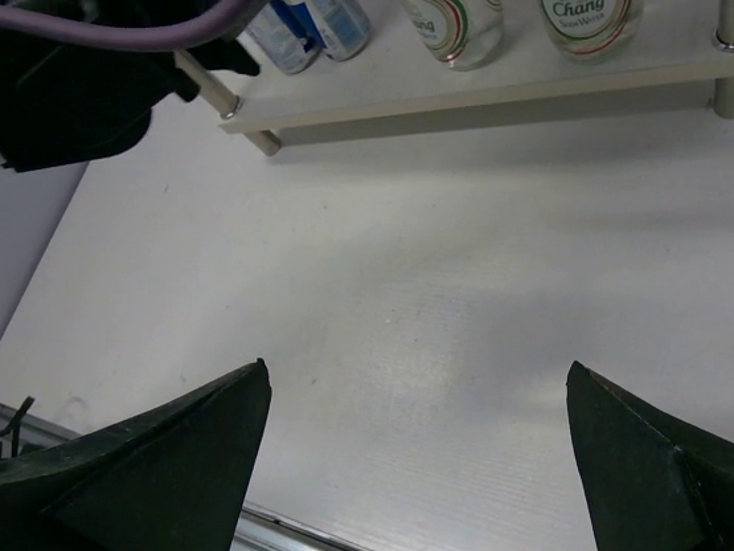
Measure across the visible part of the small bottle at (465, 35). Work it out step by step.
True span ≈ 6.2 cm
Endpoints: (419, 35), (501, 35)
Span in pixels = 501 - 419 = 82 px
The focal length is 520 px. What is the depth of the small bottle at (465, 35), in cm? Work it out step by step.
Distance = focal length × true span / span in pixels = 520 × 6.2 / 82 = 39.3 cm
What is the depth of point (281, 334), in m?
0.481
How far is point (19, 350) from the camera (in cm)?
67.5
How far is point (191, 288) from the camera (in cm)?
56.3
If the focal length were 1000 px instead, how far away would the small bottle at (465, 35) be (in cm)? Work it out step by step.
Distance = focal length × true span / span in pixels = 1000 × 6.2 / 82 = 75.6 cm
